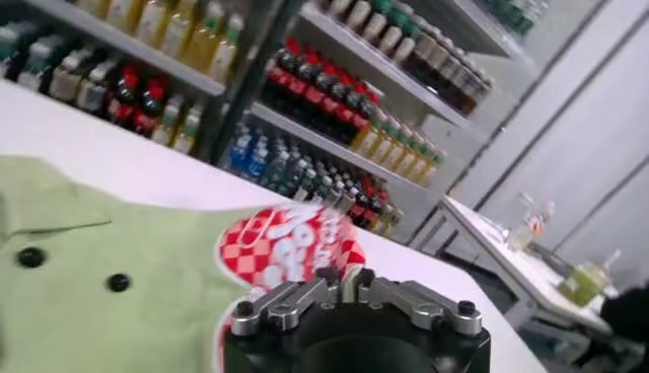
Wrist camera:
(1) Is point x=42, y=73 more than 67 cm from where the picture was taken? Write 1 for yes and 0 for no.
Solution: 1
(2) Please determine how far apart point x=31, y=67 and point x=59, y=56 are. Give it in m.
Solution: 0.099 m
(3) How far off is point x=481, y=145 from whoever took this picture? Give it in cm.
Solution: 143.0 cm
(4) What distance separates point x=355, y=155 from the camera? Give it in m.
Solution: 1.345 m
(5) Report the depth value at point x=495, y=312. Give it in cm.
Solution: 64.9 cm
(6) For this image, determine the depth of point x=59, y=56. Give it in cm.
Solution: 102.0 cm
